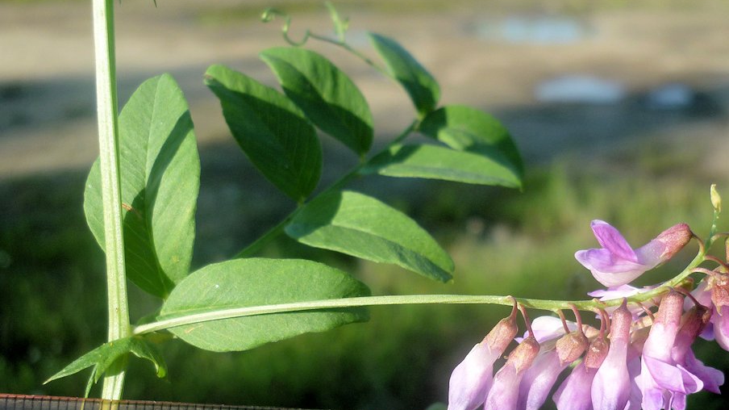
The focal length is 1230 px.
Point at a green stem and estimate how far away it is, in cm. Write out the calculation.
Location: (410, 299)
Opposite edges: (132, 331), (701, 262)
Size in pixels = √((701 − 132)² + (331 − 262)²) = 573 px
Real size ≈ 6.7 cm
Distance from the camera = focal length × real size ÷ size in pixels = 1230 × 6.7 ÷ 573 = 14.4 cm
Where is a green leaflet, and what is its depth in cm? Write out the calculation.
Location: (153, 186)
Opposite edges: (150, 292), (158, 76)
Size in pixels = √((158 − 150)² + (292 − 76)²) = 216 px
Real size ≈ 2.8 cm
Distance from the camera = focal length × real size ÷ size in pixels = 1230 × 2.8 ÷ 216 = 15.9 cm
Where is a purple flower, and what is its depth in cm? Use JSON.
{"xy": [614, 374], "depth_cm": 13.7}
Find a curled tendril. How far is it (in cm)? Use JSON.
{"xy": [286, 25], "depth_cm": 18.3}
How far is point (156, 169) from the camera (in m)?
0.160
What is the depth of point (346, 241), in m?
0.162
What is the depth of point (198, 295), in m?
0.152
